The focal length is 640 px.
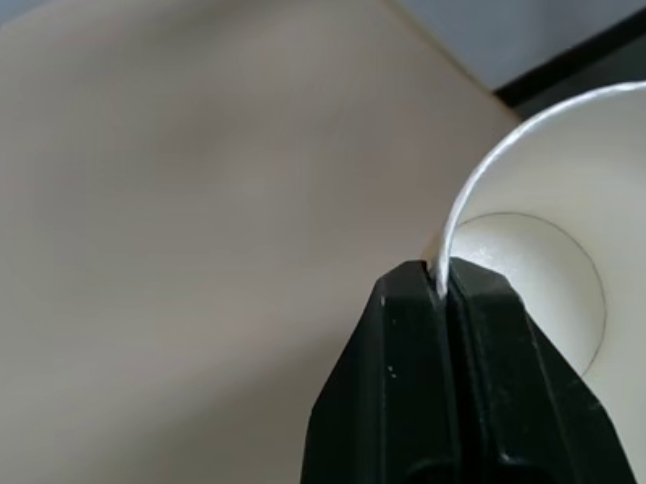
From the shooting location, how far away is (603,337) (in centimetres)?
15.5

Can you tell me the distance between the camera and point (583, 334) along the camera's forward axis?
15.6 cm

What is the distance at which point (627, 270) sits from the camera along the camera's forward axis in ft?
0.475

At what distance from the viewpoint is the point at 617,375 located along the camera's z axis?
0.147 metres

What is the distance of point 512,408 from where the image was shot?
62mm

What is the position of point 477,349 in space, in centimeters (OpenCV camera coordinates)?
(1.7, 1.2, 6.8)

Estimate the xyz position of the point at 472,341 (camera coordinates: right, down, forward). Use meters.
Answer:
(0.016, 0.011, 0.070)

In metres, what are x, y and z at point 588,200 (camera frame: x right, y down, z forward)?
(0.059, -0.009, 0.137)

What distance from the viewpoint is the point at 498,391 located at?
0.208ft

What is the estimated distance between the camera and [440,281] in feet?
0.269

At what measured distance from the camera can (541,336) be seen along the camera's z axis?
7.0 cm

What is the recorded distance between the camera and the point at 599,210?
0.453 feet
